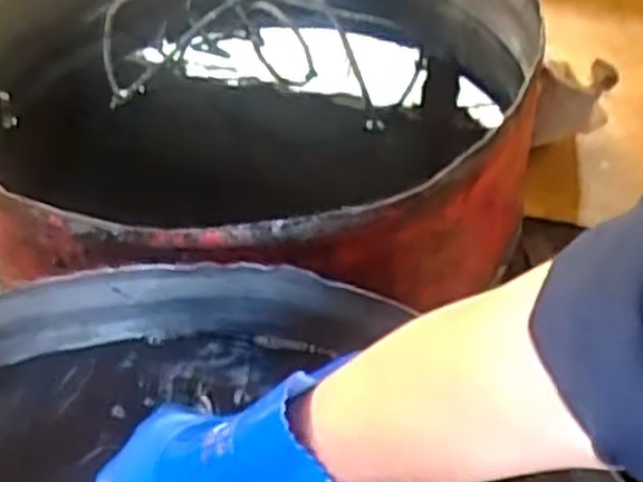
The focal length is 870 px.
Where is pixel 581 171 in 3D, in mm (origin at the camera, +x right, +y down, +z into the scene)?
(337, -92, 1160)

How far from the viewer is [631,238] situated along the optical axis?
30.7 centimetres

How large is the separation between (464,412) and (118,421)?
28.8cm

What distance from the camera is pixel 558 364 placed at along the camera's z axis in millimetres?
313

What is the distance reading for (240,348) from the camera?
62.1 cm

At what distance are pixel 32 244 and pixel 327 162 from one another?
1.645 ft

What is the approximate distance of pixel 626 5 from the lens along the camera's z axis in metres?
1.475

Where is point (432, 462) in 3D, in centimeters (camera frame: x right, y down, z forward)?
(4.9, 9.8, 39.7)

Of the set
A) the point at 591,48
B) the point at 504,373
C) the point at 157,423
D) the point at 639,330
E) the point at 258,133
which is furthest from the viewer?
the point at 591,48

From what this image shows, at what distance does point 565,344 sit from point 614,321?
2.2 centimetres

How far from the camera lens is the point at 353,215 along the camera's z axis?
613 mm

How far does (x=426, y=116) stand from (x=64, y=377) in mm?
632

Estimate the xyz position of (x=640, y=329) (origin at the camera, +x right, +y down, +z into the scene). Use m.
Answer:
(0.102, 0.028, 0.288)

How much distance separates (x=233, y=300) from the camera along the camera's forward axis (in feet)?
1.996

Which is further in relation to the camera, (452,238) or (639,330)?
(452,238)

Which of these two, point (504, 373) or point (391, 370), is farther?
point (391, 370)

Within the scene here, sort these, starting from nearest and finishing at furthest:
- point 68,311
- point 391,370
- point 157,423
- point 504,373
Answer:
point 504,373
point 391,370
point 157,423
point 68,311

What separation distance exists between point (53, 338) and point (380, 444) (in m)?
0.303

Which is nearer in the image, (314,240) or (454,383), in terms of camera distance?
(454,383)

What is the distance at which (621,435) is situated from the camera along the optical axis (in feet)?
0.986

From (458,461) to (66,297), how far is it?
0.310 metres

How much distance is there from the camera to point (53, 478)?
56.1 centimetres

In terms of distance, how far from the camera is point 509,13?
869mm
